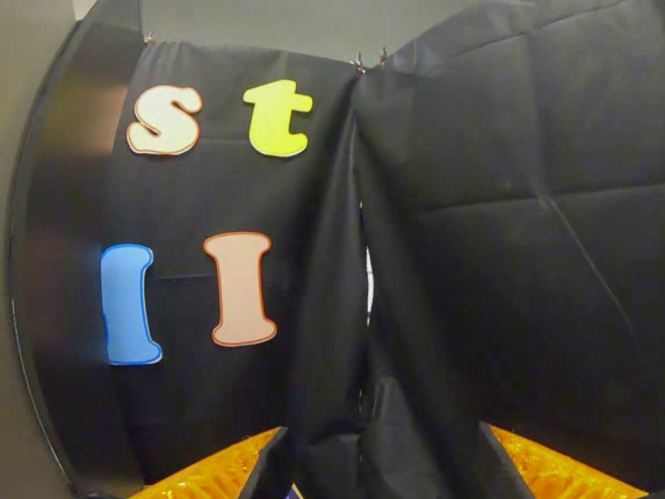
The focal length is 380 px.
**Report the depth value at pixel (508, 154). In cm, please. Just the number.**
51.4

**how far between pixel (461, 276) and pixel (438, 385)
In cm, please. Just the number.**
26.9

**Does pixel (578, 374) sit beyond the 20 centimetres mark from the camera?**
Yes.

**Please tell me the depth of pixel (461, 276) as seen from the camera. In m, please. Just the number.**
0.606

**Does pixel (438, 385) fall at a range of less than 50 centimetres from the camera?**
No.

